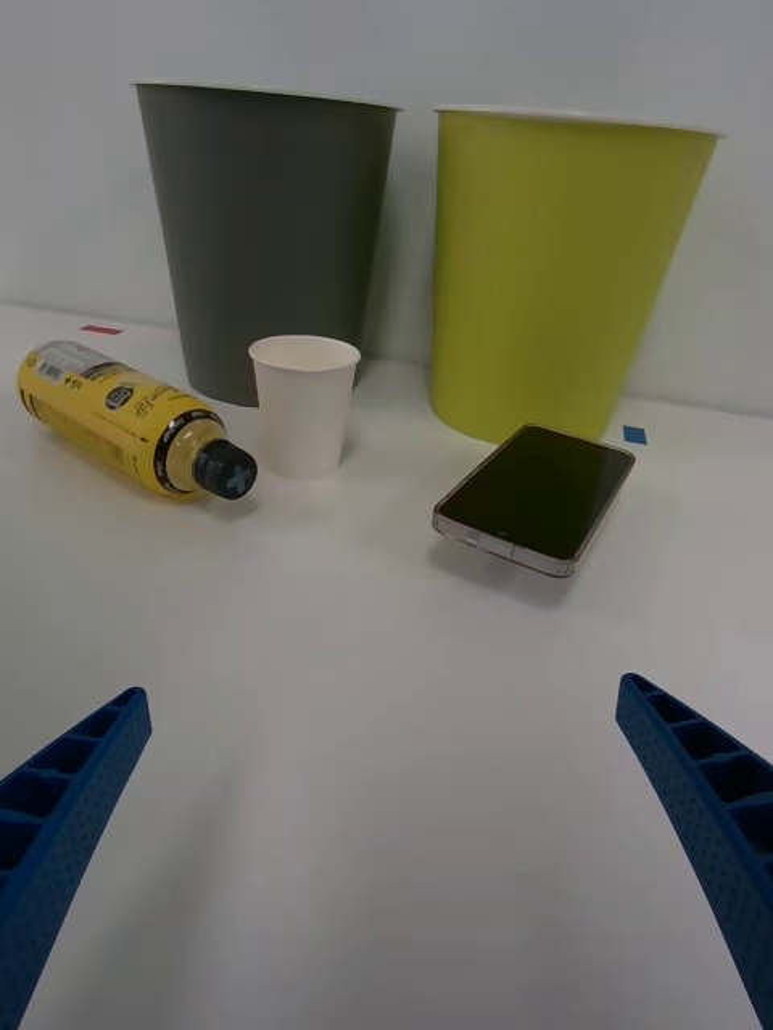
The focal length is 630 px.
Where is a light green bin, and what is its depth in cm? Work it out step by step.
Location: (548, 266)
Endpoints: (434, 270), (658, 289)
Size in the image = √((658 − 434)² + (289 − 270)²) = 225 px
Actual size ≈ 16.7 cm
Depth = focal length × actual size ÷ size in the image = 630 × 16.7 ÷ 225 = 46.8 cm
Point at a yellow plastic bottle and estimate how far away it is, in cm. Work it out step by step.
Location: (161, 438)
Endpoints: (116, 467), (159, 381)
Size in the image = √((159 − 116)² + (467 − 381)²) = 96 px
Actual size ≈ 6.0 cm
Depth = focal length × actual size ÷ size in the image = 630 × 6.0 ÷ 96 = 39.4 cm
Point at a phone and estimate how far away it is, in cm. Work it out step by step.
Location: (540, 499)
Endpoints: (474, 470), (602, 518)
Size in the image = √((602 − 474)² + (518 − 470)²) = 137 px
Actual size ≈ 7.9 cm
Depth = focal length × actual size ÷ size in the image = 630 × 7.9 ÷ 137 = 36.3 cm
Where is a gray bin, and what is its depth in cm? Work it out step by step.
Location: (253, 213)
Endpoints: (233, 401), (267, 93)
Size in the image = √((267 − 233)² + (401 − 93)²) = 310 px
Actual size ≈ 22.8 cm
Depth = focal length × actual size ÷ size in the image = 630 × 22.8 ÷ 310 = 46.3 cm
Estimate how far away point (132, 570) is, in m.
0.335
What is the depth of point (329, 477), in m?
0.442
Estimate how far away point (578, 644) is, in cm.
31.3
